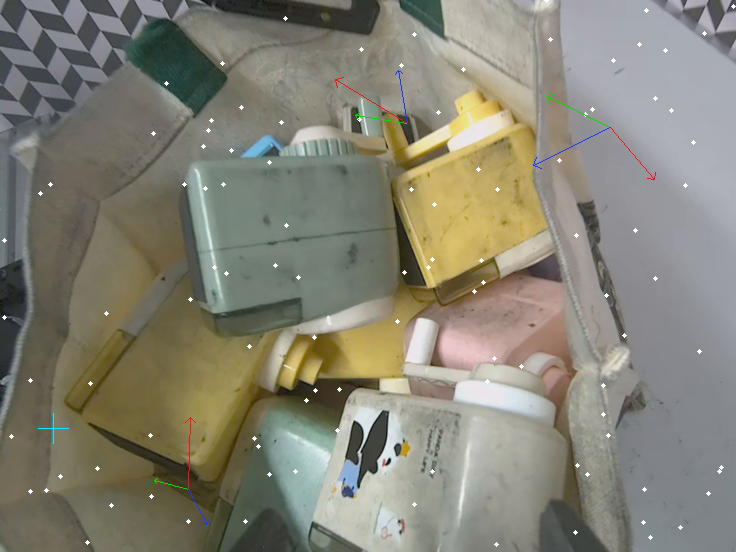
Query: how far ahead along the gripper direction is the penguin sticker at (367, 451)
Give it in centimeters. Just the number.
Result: 4.8
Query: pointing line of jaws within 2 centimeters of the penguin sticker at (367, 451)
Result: No.
